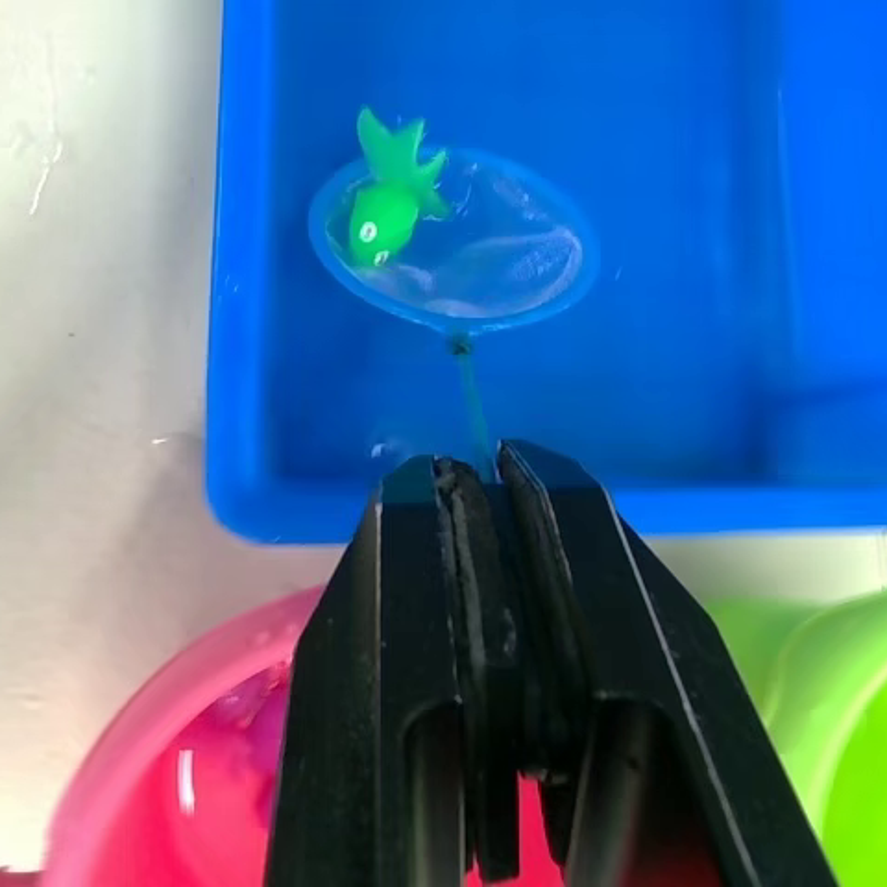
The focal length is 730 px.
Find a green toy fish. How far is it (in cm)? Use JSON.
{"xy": [388, 207], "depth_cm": 18.2}
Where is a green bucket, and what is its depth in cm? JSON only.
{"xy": [852, 684], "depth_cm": 14.2}
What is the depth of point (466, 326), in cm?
18.6
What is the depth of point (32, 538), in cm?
18.5
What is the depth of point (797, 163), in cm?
22.7
